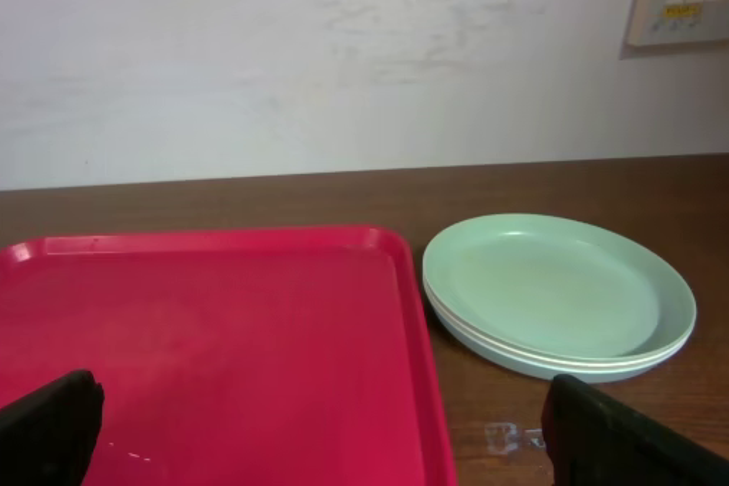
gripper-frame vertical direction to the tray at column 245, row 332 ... down
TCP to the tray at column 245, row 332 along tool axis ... 8.6 inches
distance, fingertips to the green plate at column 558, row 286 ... 13.2 inches
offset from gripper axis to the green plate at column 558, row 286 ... right: 7.4 inches; down: 5.0 inches
